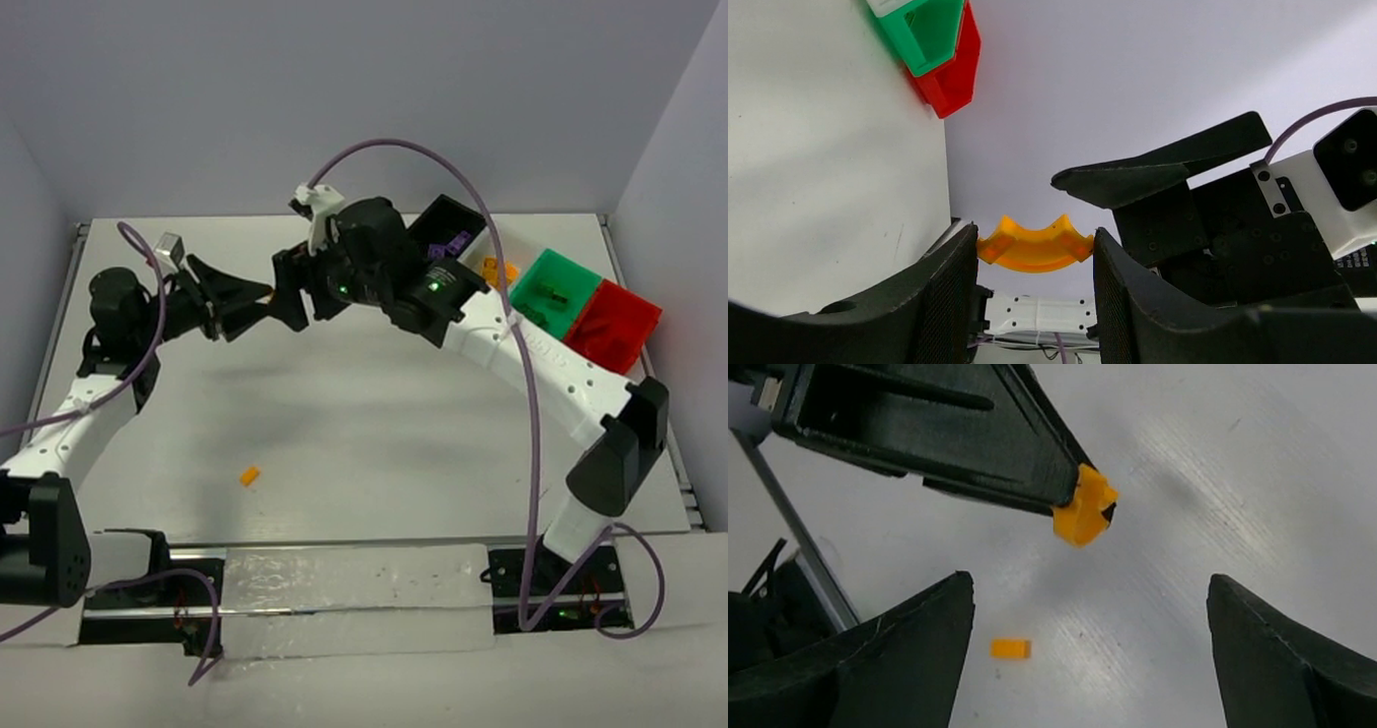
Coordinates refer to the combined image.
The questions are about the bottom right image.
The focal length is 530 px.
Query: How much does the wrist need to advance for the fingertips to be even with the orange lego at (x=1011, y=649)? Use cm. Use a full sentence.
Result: The fingertips would draw even with the orange lego at (x=1011, y=649) after a forward move of 12.5 centimetres.
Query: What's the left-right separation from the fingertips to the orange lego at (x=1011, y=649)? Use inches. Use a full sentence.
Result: To be in line with the orange lego at (x=1011, y=649), the fingertips should slide 3.1 inches to the left.
